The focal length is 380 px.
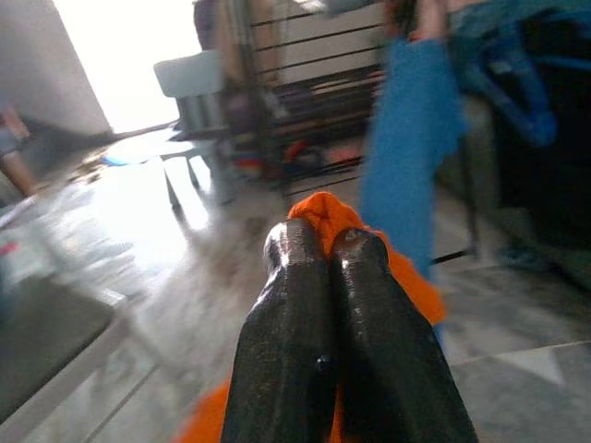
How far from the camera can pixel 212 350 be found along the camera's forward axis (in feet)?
3.300

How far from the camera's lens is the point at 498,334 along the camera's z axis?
0.921 metres

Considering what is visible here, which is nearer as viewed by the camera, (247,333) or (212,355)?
(247,333)

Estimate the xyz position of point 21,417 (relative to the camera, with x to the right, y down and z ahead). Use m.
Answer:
(-0.367, 0.265, 0.502)

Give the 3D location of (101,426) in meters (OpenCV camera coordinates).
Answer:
(-0.455, 0.481, 0.867)

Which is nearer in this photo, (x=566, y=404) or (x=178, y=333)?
(x=566, y=404)

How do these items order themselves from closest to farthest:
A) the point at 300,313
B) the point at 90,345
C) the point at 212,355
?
1. the point at 300,313
2. the point at 90,345
3. the point at 212,355

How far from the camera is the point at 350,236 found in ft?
0.282

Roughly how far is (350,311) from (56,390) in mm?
635

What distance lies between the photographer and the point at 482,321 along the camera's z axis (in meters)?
0.956

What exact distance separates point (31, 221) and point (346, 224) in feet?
2.822

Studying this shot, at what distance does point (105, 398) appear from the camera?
0.931m

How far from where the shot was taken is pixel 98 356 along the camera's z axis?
59.7 cm

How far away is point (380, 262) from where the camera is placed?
74mm

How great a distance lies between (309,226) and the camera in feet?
0.307

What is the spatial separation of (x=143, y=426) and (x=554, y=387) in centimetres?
92.0

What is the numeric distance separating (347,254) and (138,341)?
82.3 centimetres

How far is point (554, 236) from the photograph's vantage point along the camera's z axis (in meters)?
0.746

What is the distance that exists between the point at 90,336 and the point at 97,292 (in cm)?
12.9

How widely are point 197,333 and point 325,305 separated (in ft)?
3.561

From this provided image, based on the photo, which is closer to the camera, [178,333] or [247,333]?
[247,333]

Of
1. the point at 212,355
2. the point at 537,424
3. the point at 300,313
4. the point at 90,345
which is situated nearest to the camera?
the point at 300,313

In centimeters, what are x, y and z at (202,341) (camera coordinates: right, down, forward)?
(-26.2, 33.8, 103.6)
